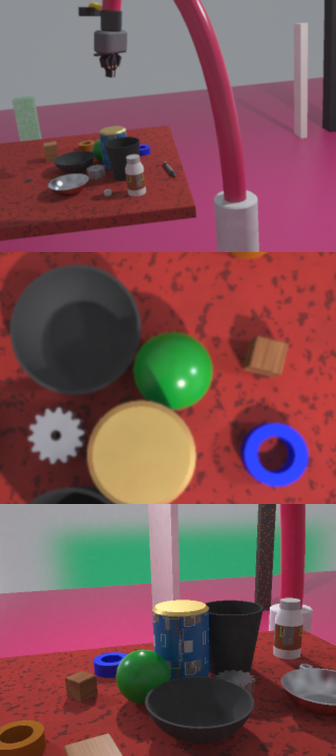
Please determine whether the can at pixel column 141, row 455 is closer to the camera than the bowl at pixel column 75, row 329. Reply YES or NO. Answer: YES
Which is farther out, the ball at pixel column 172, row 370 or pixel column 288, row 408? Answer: Pixel column 288, row 408
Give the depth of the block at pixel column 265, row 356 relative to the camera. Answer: 391 millimetres
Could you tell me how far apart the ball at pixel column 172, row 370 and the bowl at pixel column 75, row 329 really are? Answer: 117 millimetres
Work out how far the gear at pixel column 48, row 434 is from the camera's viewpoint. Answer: 380 millimetres
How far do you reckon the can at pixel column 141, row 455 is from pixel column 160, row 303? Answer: 174 millimetres
